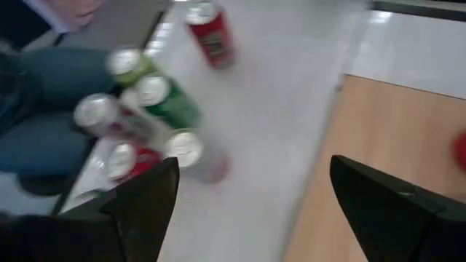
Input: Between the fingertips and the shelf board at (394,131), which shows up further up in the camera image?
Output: the shelf board at (394,131)
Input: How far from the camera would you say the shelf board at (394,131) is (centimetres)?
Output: 33.1
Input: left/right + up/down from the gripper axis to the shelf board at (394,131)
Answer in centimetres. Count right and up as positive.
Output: [21.9, -6.1]
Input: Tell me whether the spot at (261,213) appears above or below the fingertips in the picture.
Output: below
